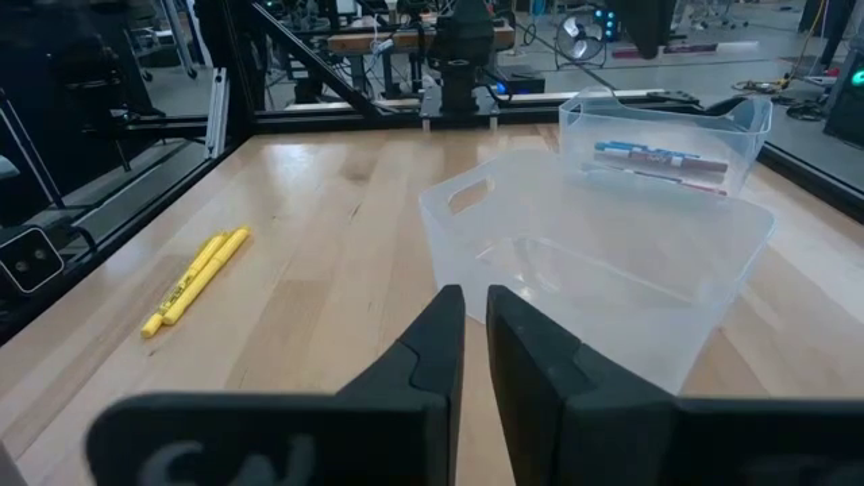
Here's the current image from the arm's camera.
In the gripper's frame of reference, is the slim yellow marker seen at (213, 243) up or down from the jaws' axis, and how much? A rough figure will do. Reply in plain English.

Move the gripper 9 centimetres down.

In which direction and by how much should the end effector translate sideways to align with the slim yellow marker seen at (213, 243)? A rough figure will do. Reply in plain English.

Roughly 22 centimetres left.

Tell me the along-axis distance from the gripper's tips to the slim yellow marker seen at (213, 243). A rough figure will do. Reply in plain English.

Around 28 centimetres forward.

